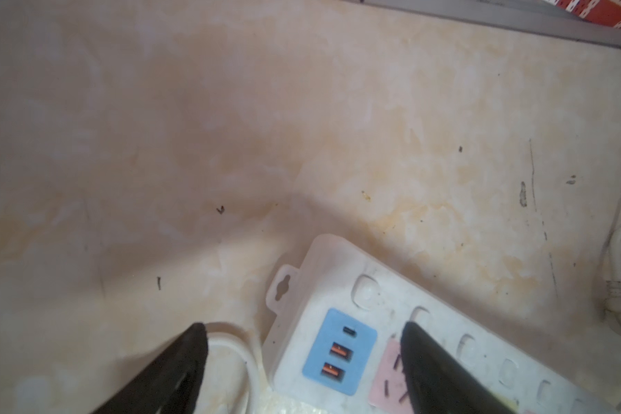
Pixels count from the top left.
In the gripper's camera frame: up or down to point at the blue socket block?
Down.
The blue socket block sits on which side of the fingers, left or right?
Right.
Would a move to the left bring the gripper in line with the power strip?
No.
